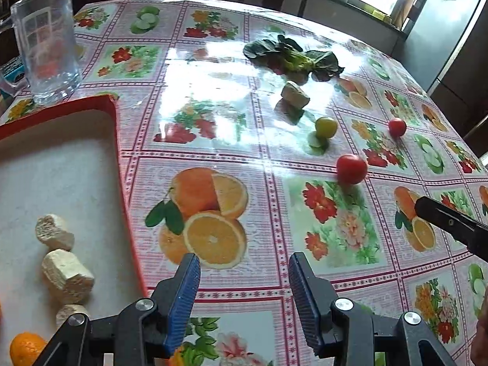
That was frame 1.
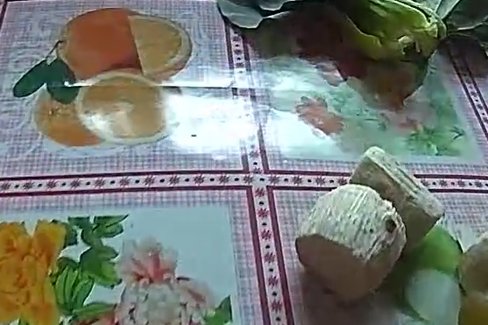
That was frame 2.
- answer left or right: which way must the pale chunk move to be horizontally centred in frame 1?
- Right
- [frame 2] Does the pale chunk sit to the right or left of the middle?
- Right
